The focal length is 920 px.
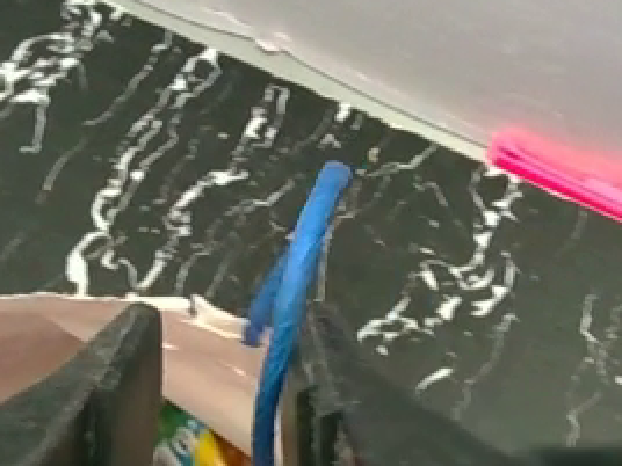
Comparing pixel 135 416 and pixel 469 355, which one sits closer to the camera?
pixel 135 416

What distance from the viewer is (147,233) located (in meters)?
0.554

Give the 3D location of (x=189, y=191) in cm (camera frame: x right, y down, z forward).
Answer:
(-7.5, -2.6, 56.0)

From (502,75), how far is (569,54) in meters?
0.048

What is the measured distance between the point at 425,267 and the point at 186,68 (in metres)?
0.215

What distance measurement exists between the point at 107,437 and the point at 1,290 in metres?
0.494

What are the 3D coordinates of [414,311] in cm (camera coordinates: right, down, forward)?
(5.5, 4.2, 49.9)

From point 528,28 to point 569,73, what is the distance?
0.031 meters

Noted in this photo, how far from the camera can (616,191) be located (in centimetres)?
50.1

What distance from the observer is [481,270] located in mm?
502

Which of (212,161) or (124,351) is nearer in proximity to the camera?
(124,351)

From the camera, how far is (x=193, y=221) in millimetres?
551

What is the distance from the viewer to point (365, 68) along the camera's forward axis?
0.557m

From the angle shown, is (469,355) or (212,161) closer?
(469,355)

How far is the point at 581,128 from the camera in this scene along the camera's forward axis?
48.6 centimetres

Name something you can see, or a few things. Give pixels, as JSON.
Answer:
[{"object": "blue cord handle", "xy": [281, 323]}]

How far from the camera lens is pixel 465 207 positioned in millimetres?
519

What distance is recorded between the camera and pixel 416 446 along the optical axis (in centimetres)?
8.7
